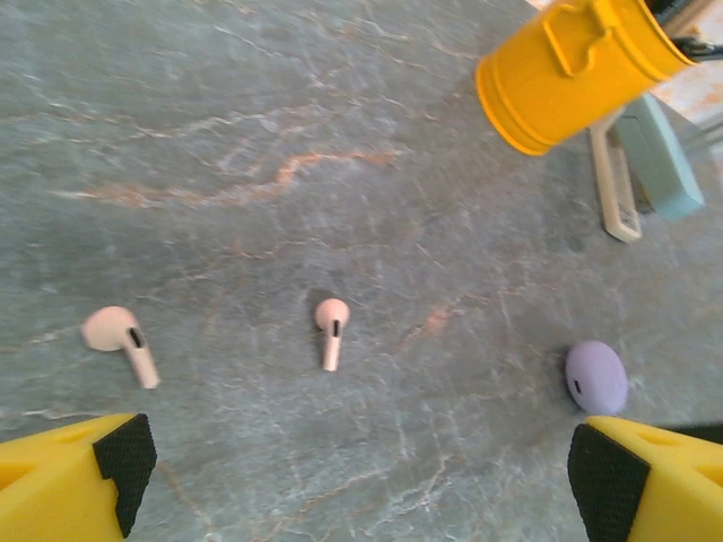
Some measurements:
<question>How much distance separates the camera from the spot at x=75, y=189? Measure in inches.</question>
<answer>6.6 inches</answer>
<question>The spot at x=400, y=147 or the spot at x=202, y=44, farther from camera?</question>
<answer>the spot at x=400, y=147</answer>
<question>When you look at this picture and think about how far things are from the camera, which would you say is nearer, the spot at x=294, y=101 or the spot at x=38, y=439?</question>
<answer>the spot at x=38, y=439</answer>
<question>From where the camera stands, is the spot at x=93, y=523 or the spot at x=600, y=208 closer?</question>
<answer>the spot at x=93, y=523</answer>
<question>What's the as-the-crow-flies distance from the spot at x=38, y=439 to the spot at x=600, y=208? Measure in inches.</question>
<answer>16.9 inches</answer>
